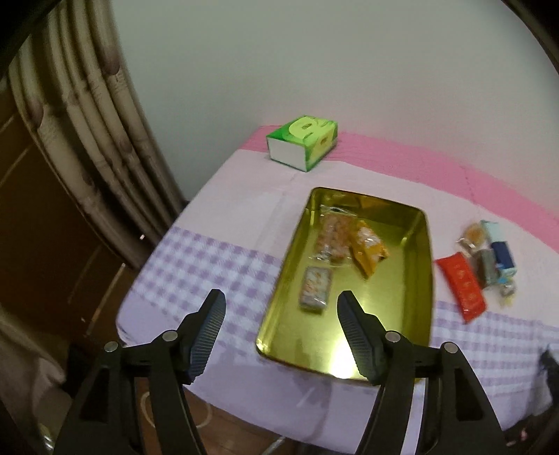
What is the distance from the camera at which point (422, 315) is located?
196mm

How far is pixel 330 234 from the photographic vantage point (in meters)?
0.284

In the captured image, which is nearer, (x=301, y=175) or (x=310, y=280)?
(x=310, y=280)

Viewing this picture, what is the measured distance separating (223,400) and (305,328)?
13.1 centimetres

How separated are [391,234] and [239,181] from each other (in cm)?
28.8

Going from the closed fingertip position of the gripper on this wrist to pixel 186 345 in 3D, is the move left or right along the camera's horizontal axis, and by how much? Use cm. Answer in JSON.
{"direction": "left", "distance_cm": 3.6}

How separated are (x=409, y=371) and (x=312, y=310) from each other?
19.6cm

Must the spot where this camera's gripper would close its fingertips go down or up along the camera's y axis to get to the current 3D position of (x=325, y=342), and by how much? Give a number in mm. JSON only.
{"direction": "down", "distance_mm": 84}

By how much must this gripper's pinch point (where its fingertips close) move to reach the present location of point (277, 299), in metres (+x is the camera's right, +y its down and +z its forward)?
(-0.003, 0.033, 0.096)

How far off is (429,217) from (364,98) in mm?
307

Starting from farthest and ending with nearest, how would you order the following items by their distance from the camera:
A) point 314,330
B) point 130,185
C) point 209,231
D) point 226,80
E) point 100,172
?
point 130,185 → point 100,172 → point 226,80 → point 209,231 → point 314,330

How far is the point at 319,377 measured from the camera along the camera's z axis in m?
0.197

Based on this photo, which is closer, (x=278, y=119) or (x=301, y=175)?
(x=301, y=175)

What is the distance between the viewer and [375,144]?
0.450 metres

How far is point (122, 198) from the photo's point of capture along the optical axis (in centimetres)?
67.2

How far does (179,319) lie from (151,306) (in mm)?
56

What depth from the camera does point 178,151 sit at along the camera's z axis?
758 millimetres

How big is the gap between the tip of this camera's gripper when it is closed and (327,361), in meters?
0.138

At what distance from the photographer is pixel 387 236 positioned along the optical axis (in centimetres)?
29.6

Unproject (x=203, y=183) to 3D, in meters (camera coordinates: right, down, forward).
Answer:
(-0.335, -0.232, 0.874)

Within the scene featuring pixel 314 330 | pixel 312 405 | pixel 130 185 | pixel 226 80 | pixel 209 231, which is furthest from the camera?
pixel 130 185

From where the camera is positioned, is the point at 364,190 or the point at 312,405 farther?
the point at 364,190

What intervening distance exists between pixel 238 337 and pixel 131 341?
0.559ft

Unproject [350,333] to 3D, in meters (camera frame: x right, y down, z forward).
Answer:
(0.033, 0.045, 0.090)

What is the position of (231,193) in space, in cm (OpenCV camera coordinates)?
(-9.0, -8.1, 38.5)

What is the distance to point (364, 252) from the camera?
0.838 ft

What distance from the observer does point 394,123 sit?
414mm
